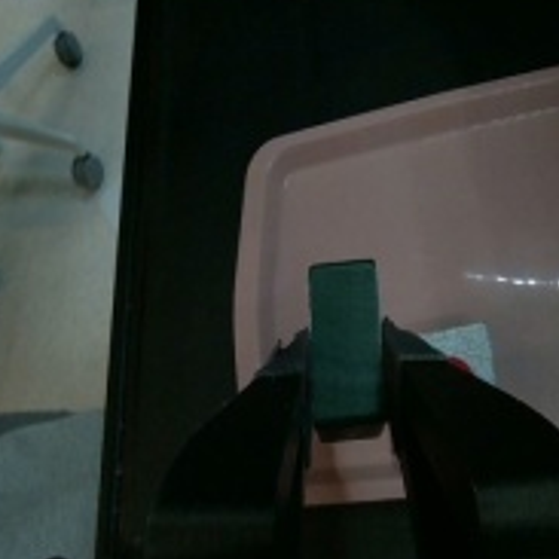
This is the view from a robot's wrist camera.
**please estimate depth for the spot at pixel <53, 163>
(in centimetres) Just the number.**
117.2

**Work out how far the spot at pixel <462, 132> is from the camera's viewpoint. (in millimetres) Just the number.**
273

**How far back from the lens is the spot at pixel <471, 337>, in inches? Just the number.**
8.9

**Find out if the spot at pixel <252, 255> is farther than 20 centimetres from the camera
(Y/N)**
Y

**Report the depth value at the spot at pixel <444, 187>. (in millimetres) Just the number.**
265

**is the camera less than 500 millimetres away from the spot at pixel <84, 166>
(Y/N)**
N

